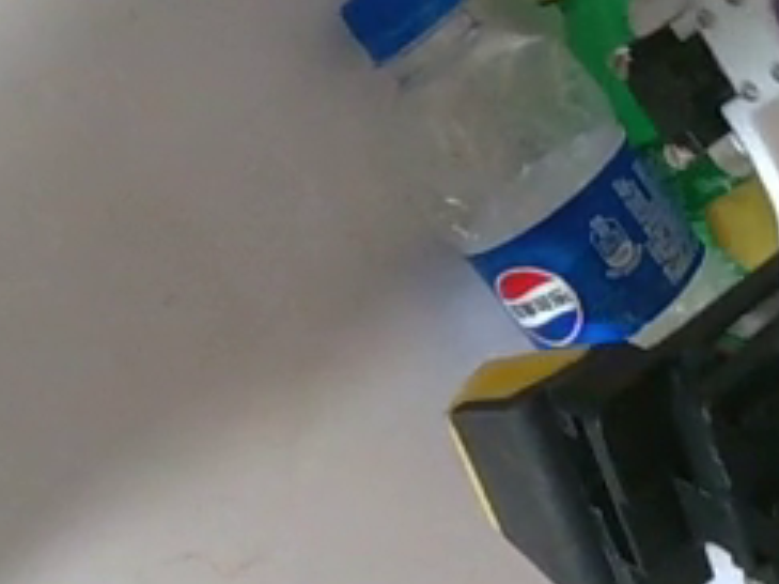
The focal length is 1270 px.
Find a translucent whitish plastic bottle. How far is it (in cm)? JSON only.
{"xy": [527, 168], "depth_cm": 33.2}
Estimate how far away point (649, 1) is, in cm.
21.9
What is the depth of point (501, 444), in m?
0.260
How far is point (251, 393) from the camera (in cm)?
33.9
